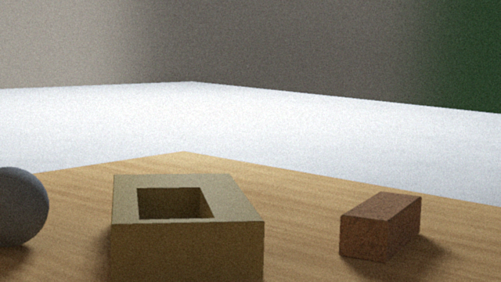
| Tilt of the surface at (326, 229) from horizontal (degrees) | 0° |
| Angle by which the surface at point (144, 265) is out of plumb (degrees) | 0° |
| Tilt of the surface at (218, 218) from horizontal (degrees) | 1° |
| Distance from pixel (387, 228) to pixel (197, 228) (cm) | 9.4 centimetres |
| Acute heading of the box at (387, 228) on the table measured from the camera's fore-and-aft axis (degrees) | 27° |
